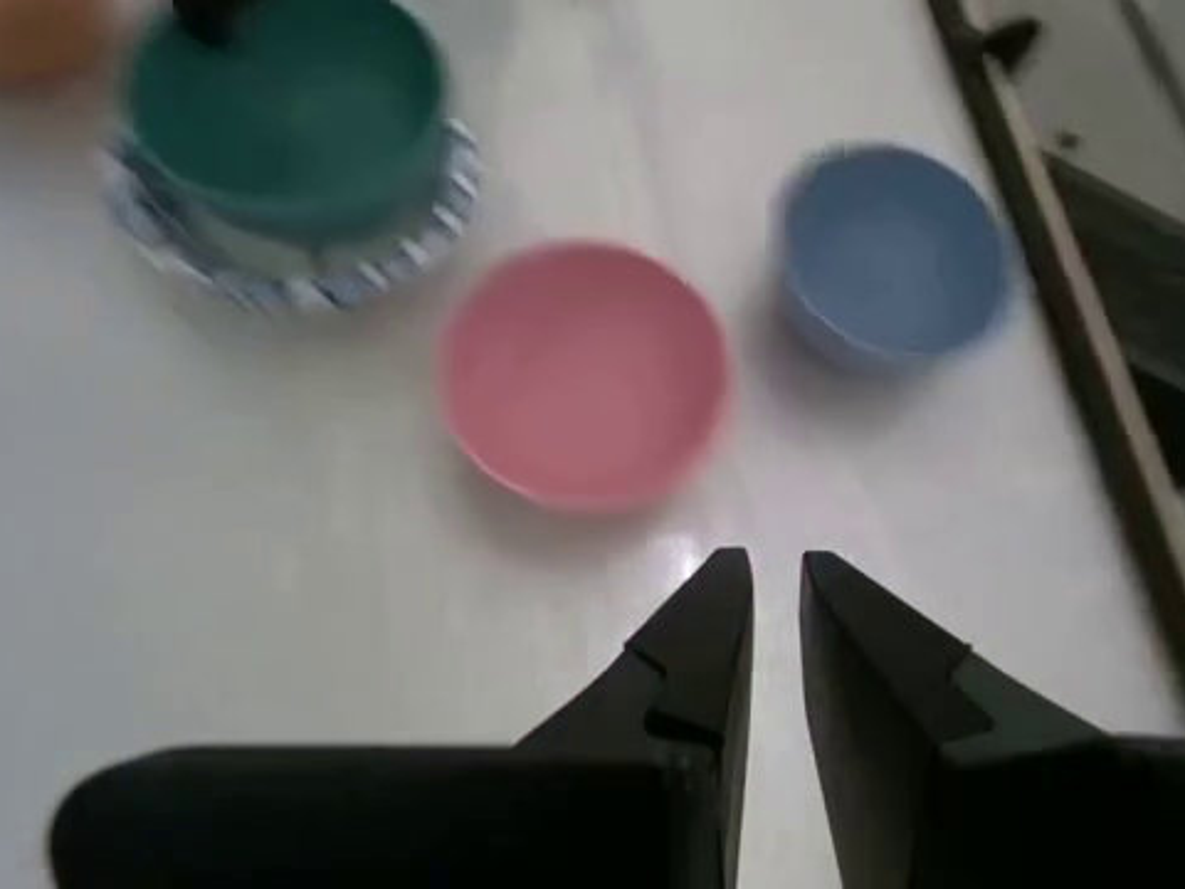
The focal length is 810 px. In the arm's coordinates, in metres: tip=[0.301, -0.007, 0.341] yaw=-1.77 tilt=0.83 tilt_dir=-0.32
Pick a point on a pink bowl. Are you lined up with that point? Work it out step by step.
Pink bowl: at (583, 356)
Where the gripper would land if lowered straight down: (618, 779)
Gap right in the picture ≈ -0.033 m
Gap up in the picture ≈ 0.224 m
Picture right, in the arm's axes = (cos(yaw), sin(yaw)) = (cos(-1.77), sin(-1.77)) = (-0.198, -0.980)
Picture up, in the arm's axes = (-sin(yaw), cos(yaw)) = (0.980, -0.198)
Move = gap right × picture right + gap up × picture up = -0.033 × (-0.198, -0.980) + 0.224 × (0.980, -0.198) = (0.226, -0.012) m
Goal = tip + move = (0.301, -0.007) + (0.226, -0.012) = (0.527, -0.019) m
Distance to move = √(0.226² + (-0.012)²) = 0.226 m
Lined up (within 0.02 m)? 0.226 ≥ 0.02, so no
